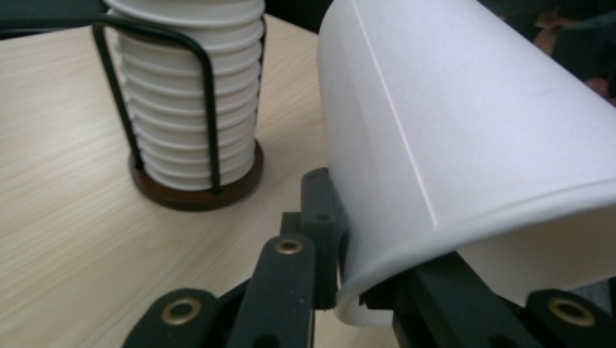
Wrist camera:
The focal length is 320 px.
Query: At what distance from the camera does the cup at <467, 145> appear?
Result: Seen from the camera, the cup at <467, 145> lies at a depth of 2.7 inches.
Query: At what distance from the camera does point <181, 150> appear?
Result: Seen from the camera, point <181, 150> lies at a depth of 8.3 inches.
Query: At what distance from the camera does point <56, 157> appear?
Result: Seen from the camera, point <56, 157> lies at a depth of 10.0 inches.
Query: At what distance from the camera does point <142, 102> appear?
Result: Seen from the camera, point <142, 102> lies at a depth of 7.5 inches.
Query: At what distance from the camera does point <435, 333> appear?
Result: Seen from the camera, point <435, 333> lies at a depth of 2.1 inches.
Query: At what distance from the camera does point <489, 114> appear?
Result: Seen from the camera, point <489, 114> lies at a depth of 2.7 inches.
